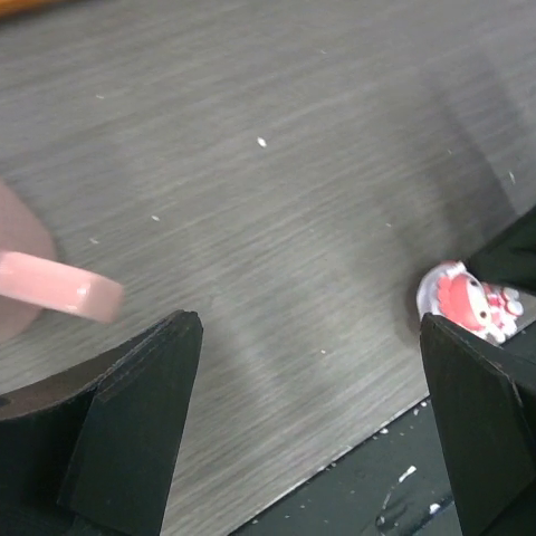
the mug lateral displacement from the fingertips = 0.094 metres to the left
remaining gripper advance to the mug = 0.005 metres
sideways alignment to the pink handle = 0.085 metres to the left
